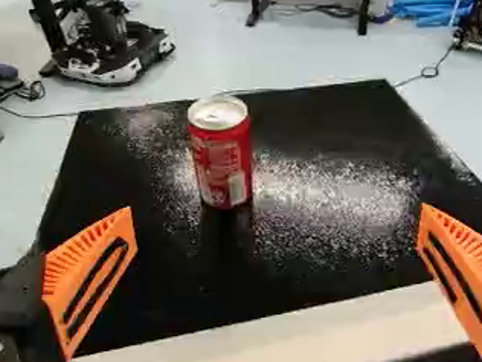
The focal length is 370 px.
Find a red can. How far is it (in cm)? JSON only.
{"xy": [220, 156], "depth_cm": 33.1}
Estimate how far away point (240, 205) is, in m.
0.378
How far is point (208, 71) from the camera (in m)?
2.292
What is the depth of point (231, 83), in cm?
217.4
